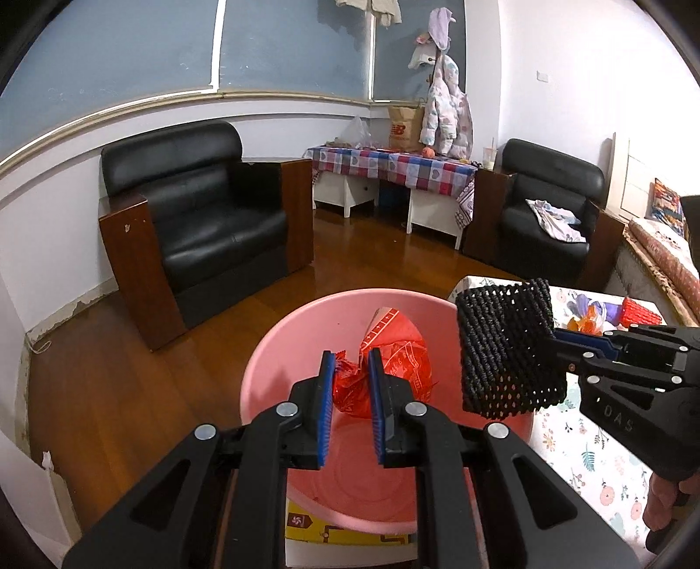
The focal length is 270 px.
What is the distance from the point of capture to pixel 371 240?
166.5 cm

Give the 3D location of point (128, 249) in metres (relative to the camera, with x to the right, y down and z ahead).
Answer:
(-0.680, -0.120, 0.609)

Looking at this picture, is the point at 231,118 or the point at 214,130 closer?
the point at 214,130

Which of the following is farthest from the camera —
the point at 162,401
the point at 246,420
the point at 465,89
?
the point at 465,89

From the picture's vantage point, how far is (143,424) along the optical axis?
556 mm

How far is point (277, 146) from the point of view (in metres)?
1.669

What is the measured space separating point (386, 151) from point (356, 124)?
1.168ft

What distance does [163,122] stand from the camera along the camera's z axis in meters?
0.956

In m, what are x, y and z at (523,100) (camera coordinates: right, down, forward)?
(1.263, -1.385, 1.311)

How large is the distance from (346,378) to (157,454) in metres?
0.772

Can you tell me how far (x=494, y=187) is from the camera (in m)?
1.211

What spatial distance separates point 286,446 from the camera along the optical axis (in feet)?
0.222

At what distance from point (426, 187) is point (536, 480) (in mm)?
1644

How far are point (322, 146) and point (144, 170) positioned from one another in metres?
1.395

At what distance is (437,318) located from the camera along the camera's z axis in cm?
26.1

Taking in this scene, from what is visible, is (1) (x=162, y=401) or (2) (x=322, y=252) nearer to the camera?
(1) (x=162, y=401)

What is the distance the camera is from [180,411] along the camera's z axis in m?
0.624
